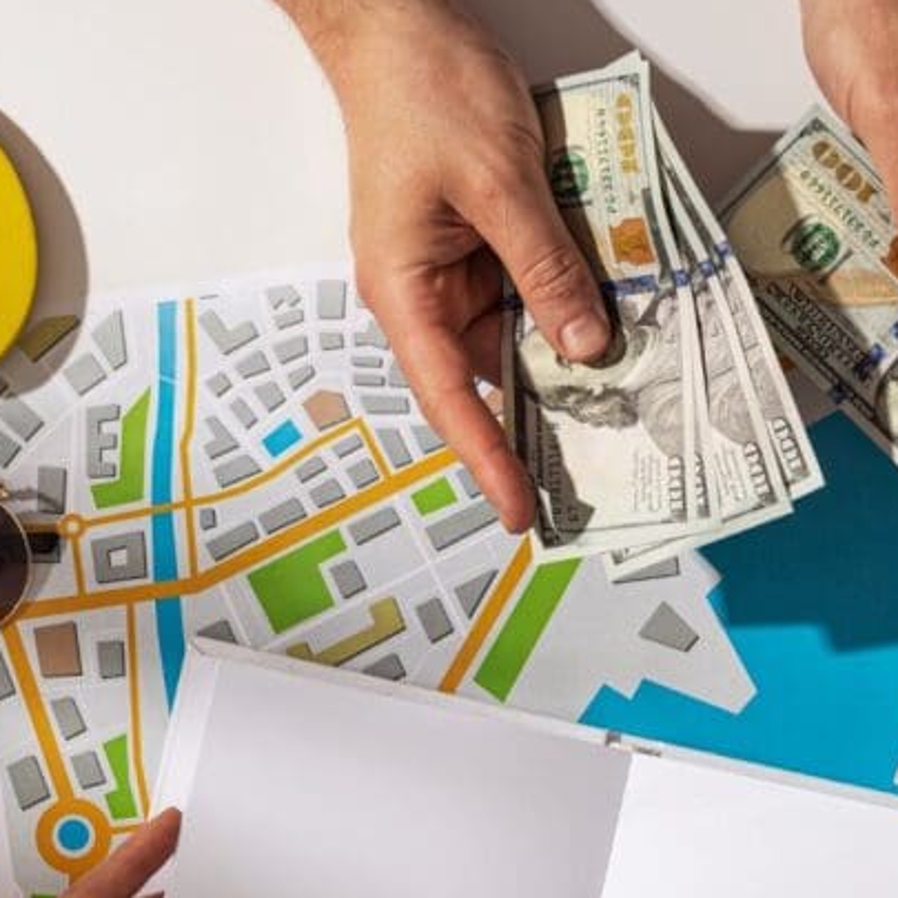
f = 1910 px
Say the depth of the hundred dollar bill near [641, 378]. Measure in cm. Number only.
61.0
Distance from the spot at pixel [45, 743] to the hundred dollar bill near [641, 378] (cm)? Number only.
24.1
Under 30 cm from the camera, the spot at pixel [247, 151]? (Y/N)
N
I want to know how far the spot at pixel [45, 743] is from the camera. Measure in cm. Number only.
66.1
How far back from the lens is the spot at pixel [371, 96] (cm)? Number only.
62.6
Is the spot at pixel [60, 690] nearer than 50 cm to the camera or not? (Y/N)
N
Let me check the distance from the spot at pixel [60, 690] to the spot at pixel [371, 96]. Measure in cm. Number only.
22.7
